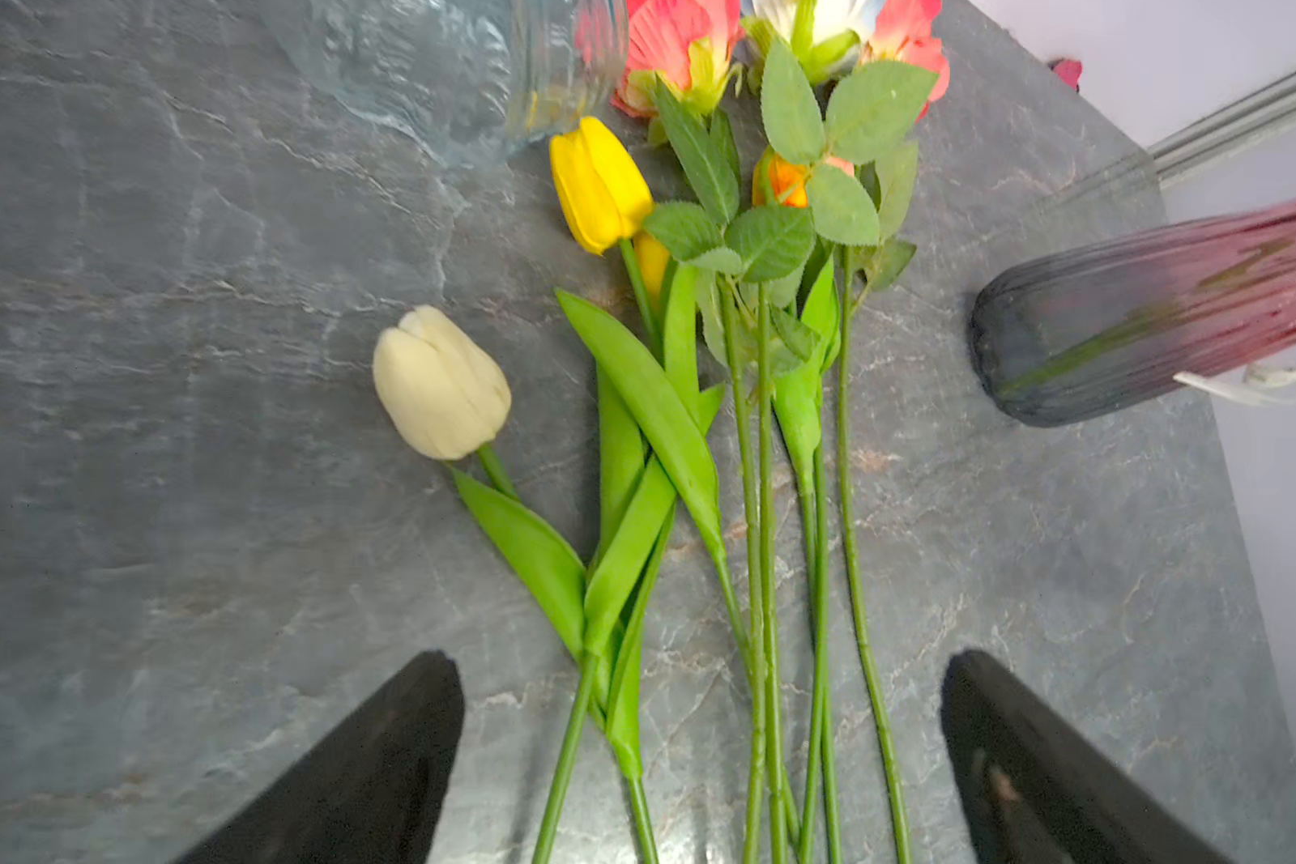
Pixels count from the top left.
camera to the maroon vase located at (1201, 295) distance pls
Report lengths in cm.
28.0 centimeters from the camera.
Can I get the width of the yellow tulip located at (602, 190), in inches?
About 1.2 inches across.
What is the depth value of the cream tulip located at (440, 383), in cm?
Roughly 16.1 centimeters from the viewpoint.
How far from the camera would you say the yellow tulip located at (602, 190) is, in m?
I'd estimate 0.198 meters.
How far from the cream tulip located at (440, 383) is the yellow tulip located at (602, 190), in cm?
Roughly 8.6 centimeters.
